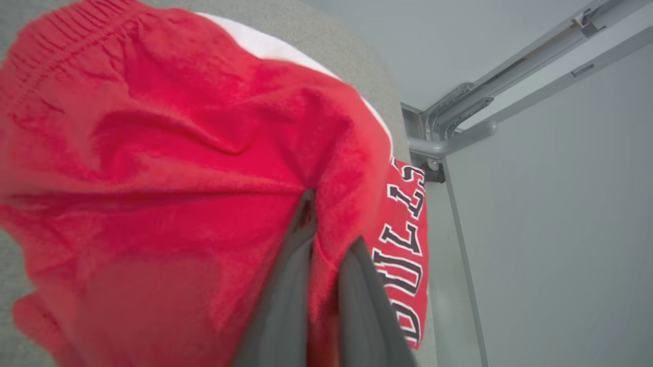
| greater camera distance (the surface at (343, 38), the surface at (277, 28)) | the surface at (343, 38) |
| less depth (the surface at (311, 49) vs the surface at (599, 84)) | the surface at (311, 49) |
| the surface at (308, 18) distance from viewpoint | 28.1 centimetres |
